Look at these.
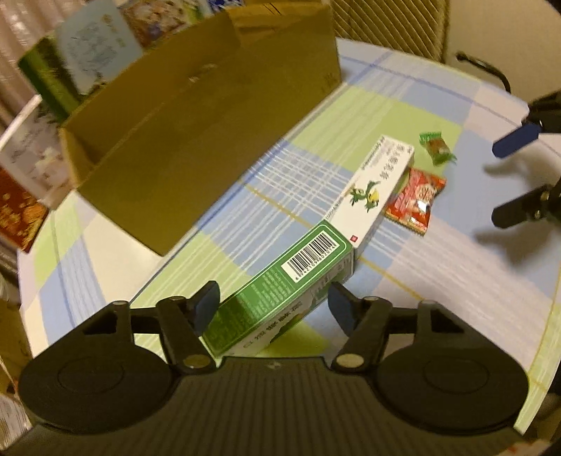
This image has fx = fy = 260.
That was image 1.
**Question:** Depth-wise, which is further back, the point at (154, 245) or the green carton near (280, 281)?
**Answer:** The point at (154, 245).

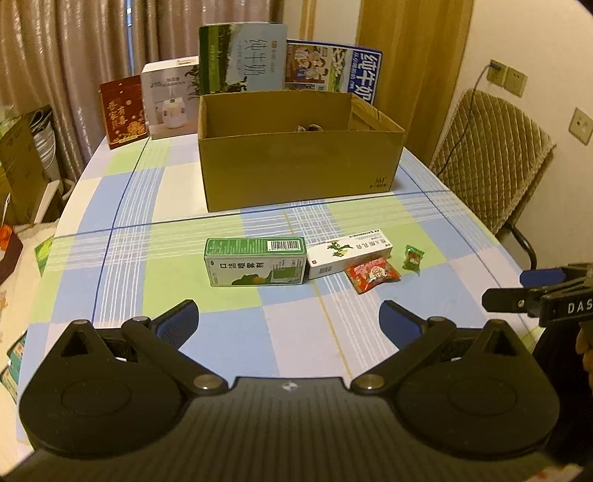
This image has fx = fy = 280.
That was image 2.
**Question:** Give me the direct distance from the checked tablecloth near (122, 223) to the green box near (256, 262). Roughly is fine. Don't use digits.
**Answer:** Twenty-six centimetres.

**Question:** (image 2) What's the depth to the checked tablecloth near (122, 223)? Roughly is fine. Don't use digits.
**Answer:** Forty centimetres.

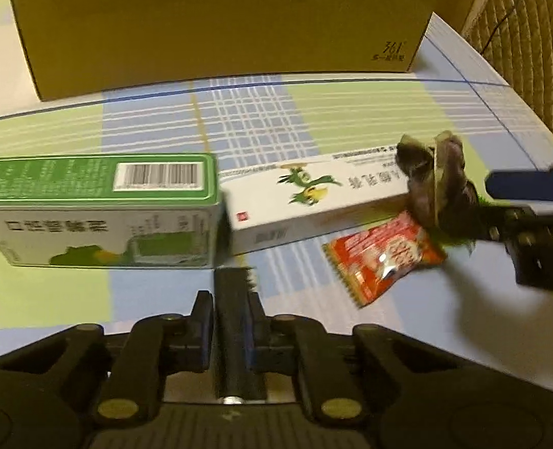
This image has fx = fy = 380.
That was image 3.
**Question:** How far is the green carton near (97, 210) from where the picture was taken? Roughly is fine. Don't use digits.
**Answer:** Fifteen centimetres.

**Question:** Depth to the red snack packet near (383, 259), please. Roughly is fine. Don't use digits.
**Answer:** Twenty centimetres.

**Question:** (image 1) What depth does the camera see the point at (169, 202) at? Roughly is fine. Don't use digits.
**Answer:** Twenty-four centimetres.

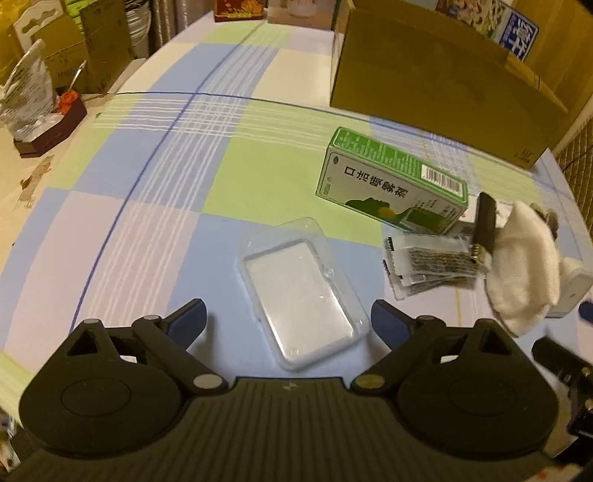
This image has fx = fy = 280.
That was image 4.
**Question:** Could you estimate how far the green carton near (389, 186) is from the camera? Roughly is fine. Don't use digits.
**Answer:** Twenty centimetres.

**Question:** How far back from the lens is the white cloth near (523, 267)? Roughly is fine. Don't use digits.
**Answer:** Sixteen centimetres.

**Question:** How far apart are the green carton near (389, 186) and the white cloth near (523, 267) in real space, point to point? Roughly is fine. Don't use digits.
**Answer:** Thirteen centimetres.

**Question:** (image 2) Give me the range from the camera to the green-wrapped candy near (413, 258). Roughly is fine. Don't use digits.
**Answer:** Thirty-eight centimetres.

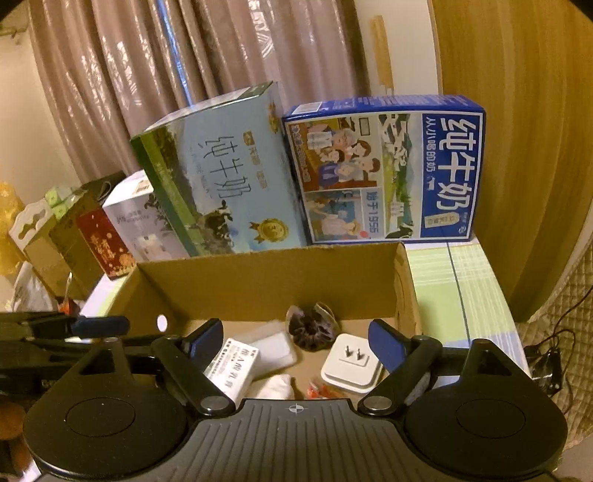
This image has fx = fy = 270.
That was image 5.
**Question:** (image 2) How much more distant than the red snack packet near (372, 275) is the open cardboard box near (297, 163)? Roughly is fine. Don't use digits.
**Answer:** Six centimetres.

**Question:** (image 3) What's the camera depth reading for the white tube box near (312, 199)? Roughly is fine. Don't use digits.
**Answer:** Twenty centimetres.

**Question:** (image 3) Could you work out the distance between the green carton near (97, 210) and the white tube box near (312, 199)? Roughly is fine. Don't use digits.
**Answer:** Eleven centimetres.

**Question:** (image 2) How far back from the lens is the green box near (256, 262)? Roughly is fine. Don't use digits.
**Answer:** Thirty-one centimetres.

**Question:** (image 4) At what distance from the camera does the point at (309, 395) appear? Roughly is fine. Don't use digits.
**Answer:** Six centimetres.

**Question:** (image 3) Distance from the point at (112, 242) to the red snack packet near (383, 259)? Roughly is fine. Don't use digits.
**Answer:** Fourteen centimetres.

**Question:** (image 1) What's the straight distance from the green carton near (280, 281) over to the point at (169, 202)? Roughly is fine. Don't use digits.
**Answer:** Fourteen centimetres.

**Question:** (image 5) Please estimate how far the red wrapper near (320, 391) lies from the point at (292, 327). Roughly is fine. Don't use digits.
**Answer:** Eight centimetres.

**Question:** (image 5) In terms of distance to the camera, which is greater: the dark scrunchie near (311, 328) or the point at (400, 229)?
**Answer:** The point at (400, 229).

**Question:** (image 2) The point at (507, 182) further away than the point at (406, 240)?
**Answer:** Yes.

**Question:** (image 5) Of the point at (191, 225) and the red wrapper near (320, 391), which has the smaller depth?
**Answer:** The red wrapper near (320, 391).

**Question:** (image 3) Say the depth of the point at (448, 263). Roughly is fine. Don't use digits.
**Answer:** Twenty-three centimetres.

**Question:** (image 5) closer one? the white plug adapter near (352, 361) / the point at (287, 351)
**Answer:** The white plug adapter near (352, 361).

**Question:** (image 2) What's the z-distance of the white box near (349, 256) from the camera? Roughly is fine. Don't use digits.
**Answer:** Thirty-five centimetres.

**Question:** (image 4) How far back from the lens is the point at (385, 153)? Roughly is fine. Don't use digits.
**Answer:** Nineteen centimetres.

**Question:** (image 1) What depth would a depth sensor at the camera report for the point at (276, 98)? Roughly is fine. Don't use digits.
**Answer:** Twenty-six centimetres.

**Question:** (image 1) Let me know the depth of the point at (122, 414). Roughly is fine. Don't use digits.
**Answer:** Four centimetres.

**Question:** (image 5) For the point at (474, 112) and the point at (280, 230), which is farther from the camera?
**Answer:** The point at (280, 230).

